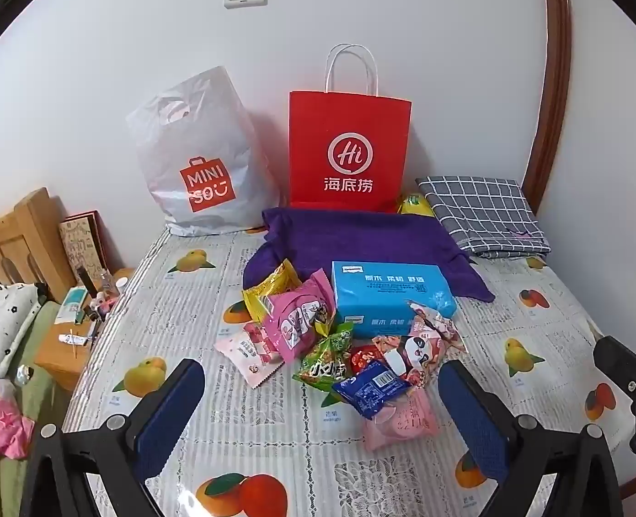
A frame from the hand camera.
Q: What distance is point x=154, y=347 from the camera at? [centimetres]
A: Approx. 30.6 centimetres
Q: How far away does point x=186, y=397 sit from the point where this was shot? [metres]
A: Approx. 0.083 metres
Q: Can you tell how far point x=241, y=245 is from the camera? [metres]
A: Approx. 0.509 metres
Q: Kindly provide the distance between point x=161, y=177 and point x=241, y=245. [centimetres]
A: Approx. 21.1 centimetres
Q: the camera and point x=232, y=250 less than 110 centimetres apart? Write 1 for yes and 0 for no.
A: 1
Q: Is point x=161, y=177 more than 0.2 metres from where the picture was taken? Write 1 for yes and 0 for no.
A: 1
